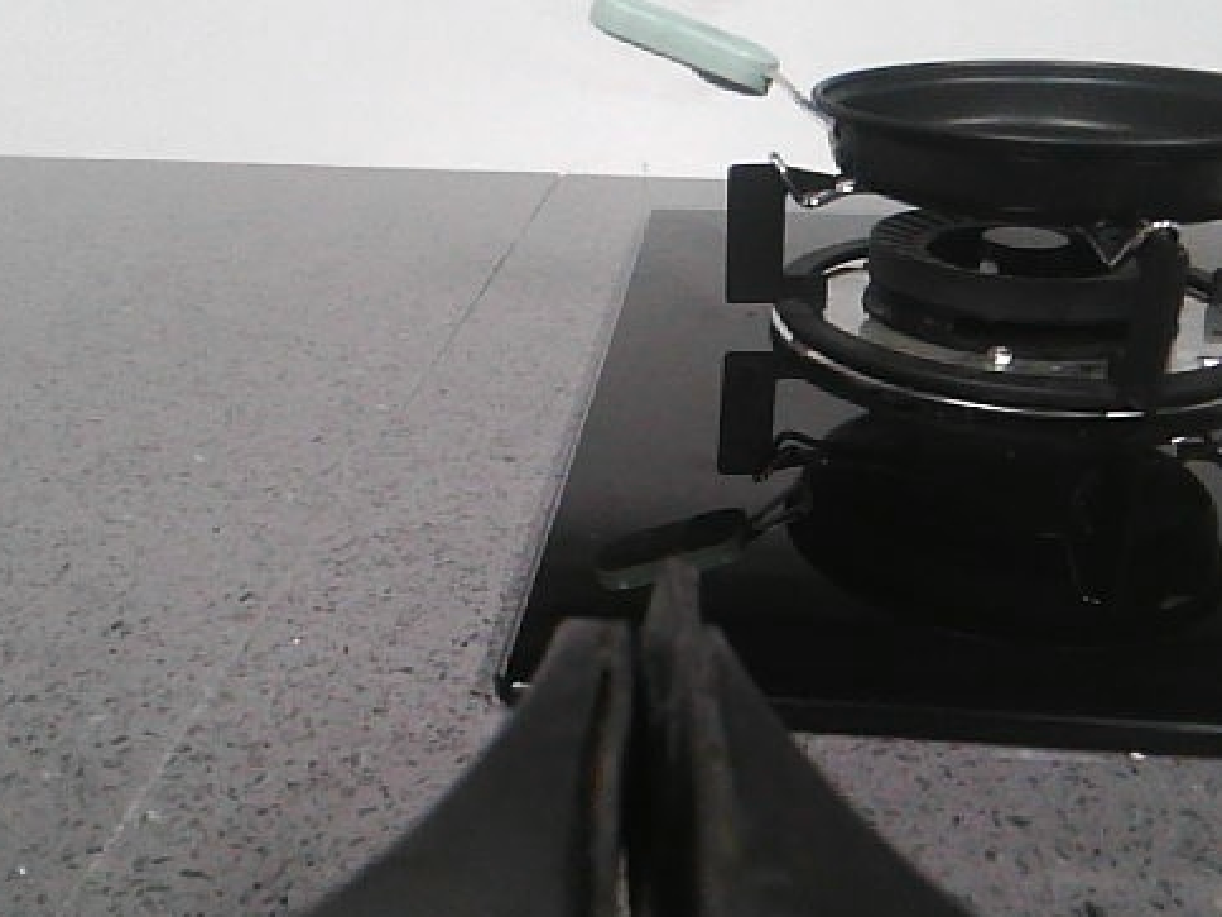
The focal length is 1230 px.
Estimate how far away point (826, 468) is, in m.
0.350
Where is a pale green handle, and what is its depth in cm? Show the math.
Pixel: (720, 56)
Endpoints: (591, 5), (774, 79)
Size in the image = sqrt((774 - 591)^2 + (79 - 5)^2) = 197 px
Actual size: about 6.4 cm
Distance from the camera = focal length * actual size / size in the image = 1230 * 6.4 / 197 = 40.0 cm
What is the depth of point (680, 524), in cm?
31.9
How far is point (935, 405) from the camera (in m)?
0.382
